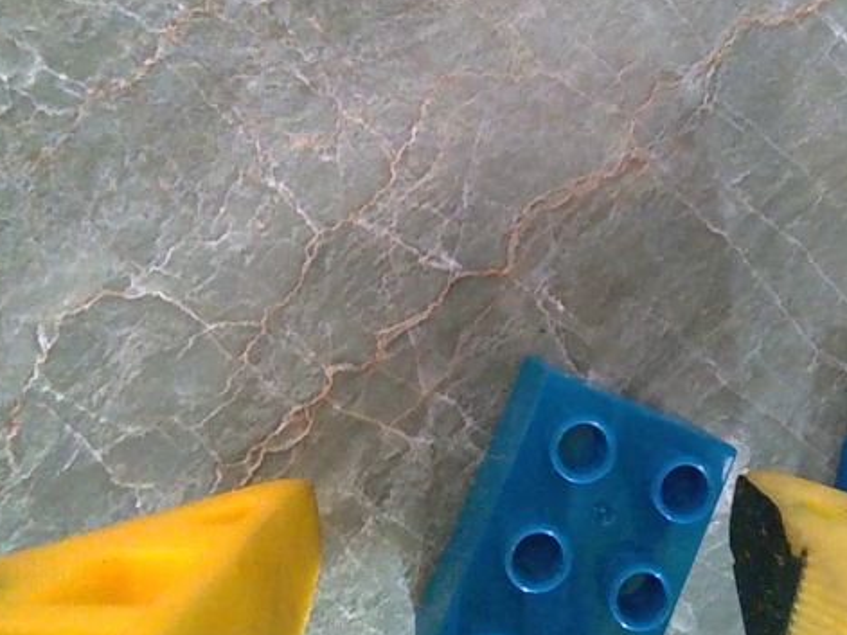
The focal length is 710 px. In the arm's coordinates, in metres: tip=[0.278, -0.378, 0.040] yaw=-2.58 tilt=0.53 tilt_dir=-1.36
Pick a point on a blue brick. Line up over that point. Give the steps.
Blue brick: at (578, 544)
Spot straight below the gripper: (515, 503)
Error right in the image ≈ 0.008 m
Error up in the image ≈ -0.006 m
Image right, in the arm's axes = (cos(yaw), sin(yaw)) = (cos(-2.58), sin(-2.58)) = (-0.846, -0.533)
Image up, in the arm's axes = (-sin(yaw), cos(yaw)) = (0.533, -0.846)
Move = error right × image right + error up × image up = 0.008 × (-0.846, -0.533) + (-0.006) × (0.533, -0.846) = (-0.010, 0.001) m
Target = tip + move = (0.278, -0.378) + (-0.010, 0.001) = (0.268, -0.377) m
Length of the move = √((-0.010)² + 0.001²) = 0.010 m
Already lined up (within 0.02 m)? 0.010 < 0.02, so yes
